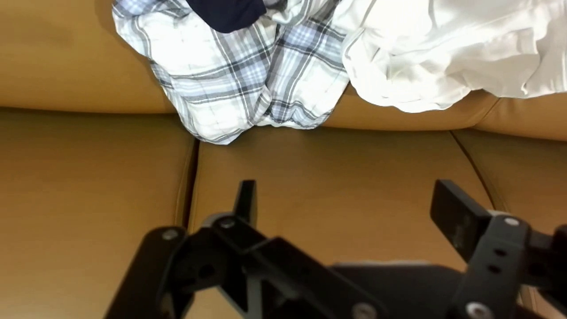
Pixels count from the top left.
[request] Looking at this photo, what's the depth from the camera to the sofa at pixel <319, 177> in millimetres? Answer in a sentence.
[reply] In this image, the depth of the sofa at pixel <319, 177> is roughly 594 mm.
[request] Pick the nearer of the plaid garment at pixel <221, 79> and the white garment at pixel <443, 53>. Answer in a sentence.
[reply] When the plaid garment at pixel <221, 79> and the white garment at pixel <443, 53> are compared by distance to the camera, the closer is the white garment.
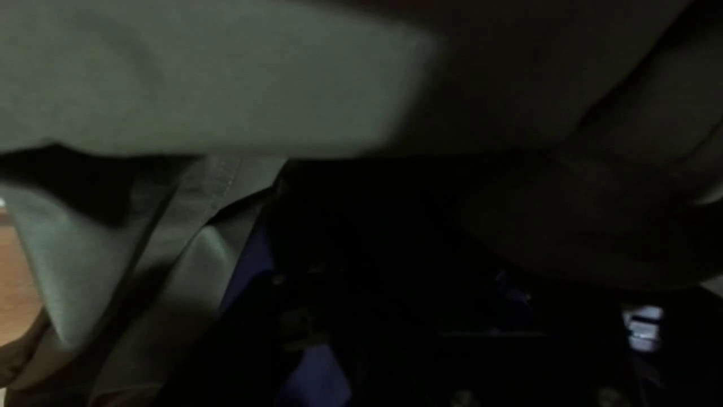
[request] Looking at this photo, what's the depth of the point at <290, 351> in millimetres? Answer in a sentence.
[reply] In this image, the depth of the point at <290, 351> is roughly 115 mm.
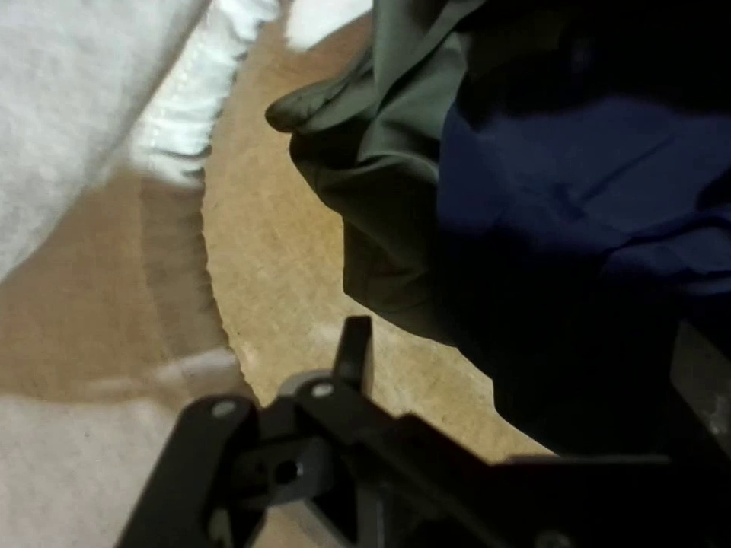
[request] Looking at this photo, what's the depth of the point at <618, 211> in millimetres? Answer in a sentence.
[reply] In this image, the depth of the point at <618, 211> is roughly 204 mm.
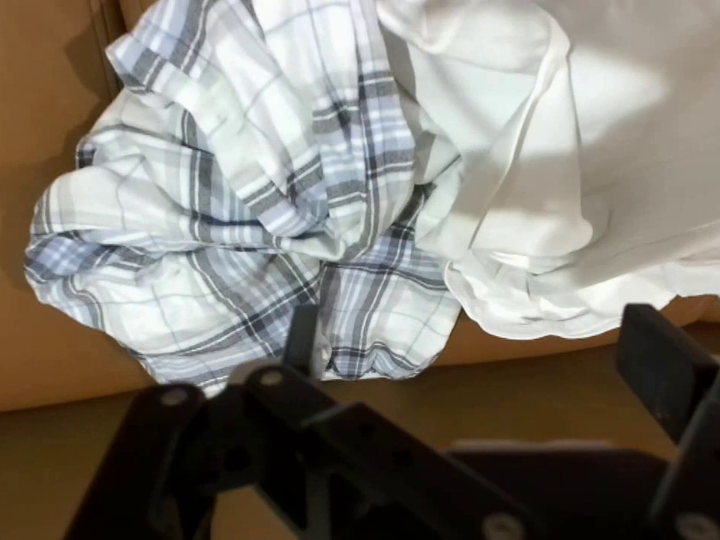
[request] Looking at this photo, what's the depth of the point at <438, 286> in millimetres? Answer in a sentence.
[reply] In this image, the depth of the point at <438, 286> is roughly 469 mm.
